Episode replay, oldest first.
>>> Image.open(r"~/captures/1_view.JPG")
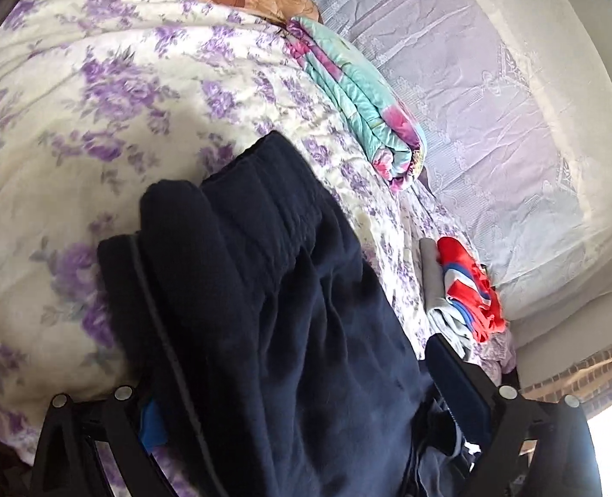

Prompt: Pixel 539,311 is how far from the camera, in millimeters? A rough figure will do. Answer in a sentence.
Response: The distance between the lens and pixel 539,311 is 816 millimetres.

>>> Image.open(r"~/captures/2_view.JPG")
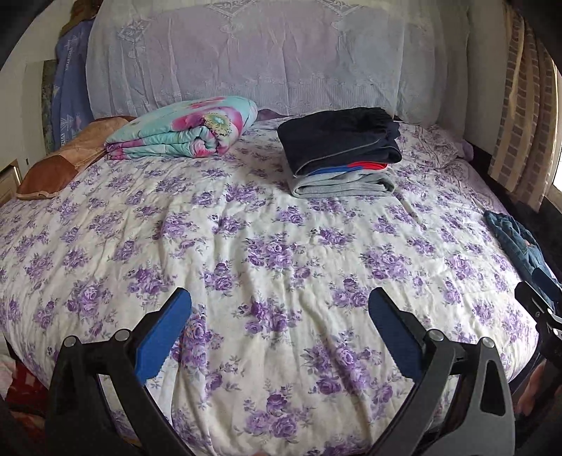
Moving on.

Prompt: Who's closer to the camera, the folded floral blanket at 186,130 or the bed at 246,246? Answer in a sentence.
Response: When the folded floral blanket at 186,130 and the bed at 246,246 are compared by distance to the camera, the closer is the bed.

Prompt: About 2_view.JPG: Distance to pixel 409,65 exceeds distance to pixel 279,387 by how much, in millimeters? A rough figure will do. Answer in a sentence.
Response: With pixel 279,387 set to zero depth, pixel 409,65 sits at 422 millimetres.

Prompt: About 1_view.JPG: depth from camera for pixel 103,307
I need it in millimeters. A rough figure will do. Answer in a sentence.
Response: The camera's distance to pixel 103,307 comes out to 69 millimetres.

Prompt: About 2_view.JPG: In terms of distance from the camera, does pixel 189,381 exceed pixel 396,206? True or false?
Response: false

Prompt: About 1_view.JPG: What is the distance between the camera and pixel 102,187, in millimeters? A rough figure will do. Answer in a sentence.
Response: The depth of pixel 102,187 is 81 millimetres.

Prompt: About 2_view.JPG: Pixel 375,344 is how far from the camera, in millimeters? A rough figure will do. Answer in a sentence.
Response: The estimated depth of pixel 375,344 from the camera is 177 millimetres.

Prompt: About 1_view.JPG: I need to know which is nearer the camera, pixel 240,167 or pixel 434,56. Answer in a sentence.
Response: Between pixel 240,167 and pixel 434,56, the lens is nearest to pixel 240,167.

